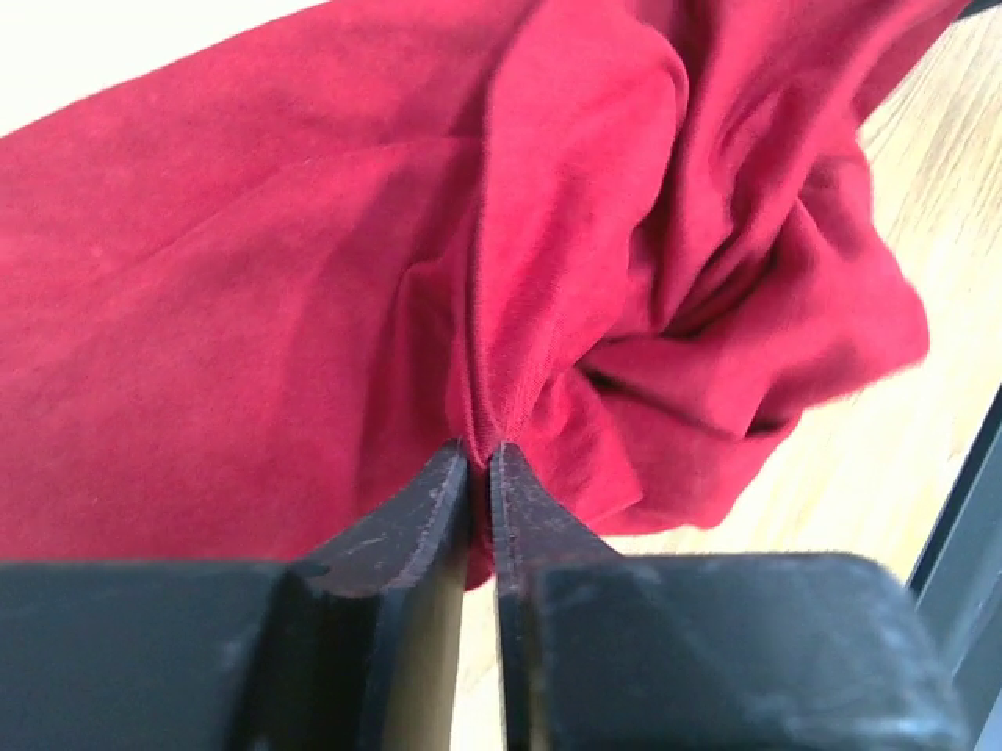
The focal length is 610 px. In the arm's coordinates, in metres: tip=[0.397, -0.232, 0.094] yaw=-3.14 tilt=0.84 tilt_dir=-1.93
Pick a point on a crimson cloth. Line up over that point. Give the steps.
Crimson cloth: pixel (367, 233)
Going straight down, the gripper lands at: (430, 418)
Error right in the picture ~ -0.015 m
Error up in the picture ~ 0.059 m
Picture right, in the arm's axes = (cos(yaw), sin(yaw)) = (cos(-3.14), sin(-3.14)) = (-1.000, -0.002)
Picture up, in the arm's axes = (-sin(yaw), cos(yaw)) = (0.002, -1.000)
Move = error right * picture right + error up * picture up = -0.015 * (-1.000, -0.002) + 0.059 * (0.002, -1.000) = (0.015, -0.059) m
Target = tip + move = (0.397, -0.232) + (0.015, -0.059) = (0.412, -0.291) m
Distance to move = sqrt(0.015**2 + (-0.059)**2) = 0.061 m
Lined up already (within 0.02 m)? 0.061 >= 0.02, so no
